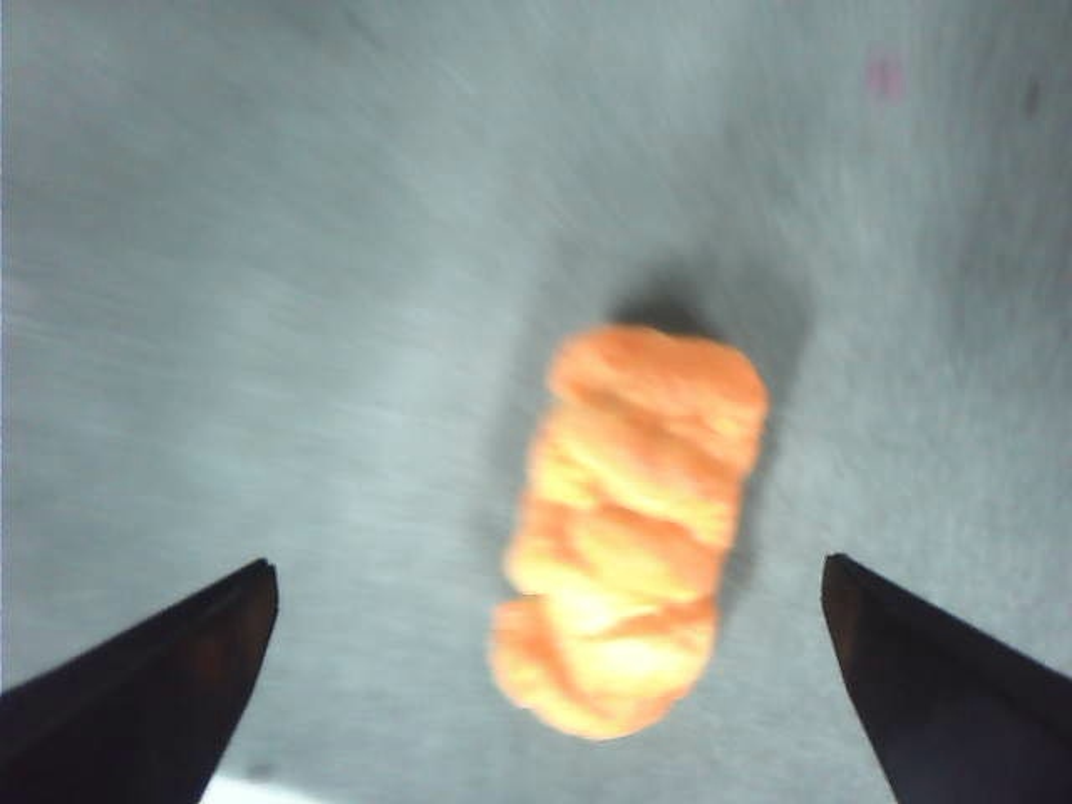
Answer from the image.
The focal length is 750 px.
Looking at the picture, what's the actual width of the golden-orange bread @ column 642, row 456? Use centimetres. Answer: 5.6 centimetres
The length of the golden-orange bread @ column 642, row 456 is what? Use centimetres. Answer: Looks like 10.7 centimetres.
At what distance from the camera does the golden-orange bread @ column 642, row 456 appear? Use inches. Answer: 7.4 inches or so.
